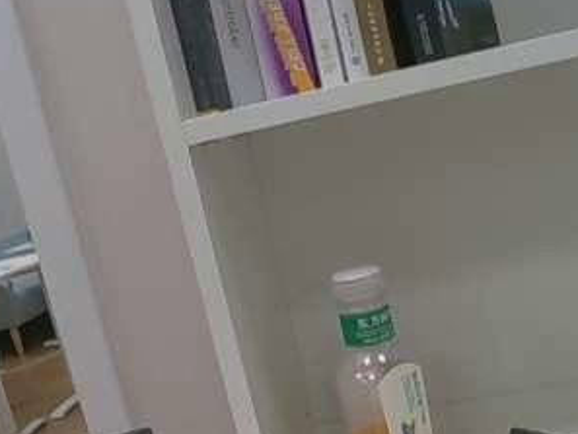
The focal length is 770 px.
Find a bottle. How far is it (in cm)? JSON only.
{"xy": [382, 394], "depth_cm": 57.3}
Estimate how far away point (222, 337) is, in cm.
56.8
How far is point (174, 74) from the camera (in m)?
0.543
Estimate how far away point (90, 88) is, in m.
0.786
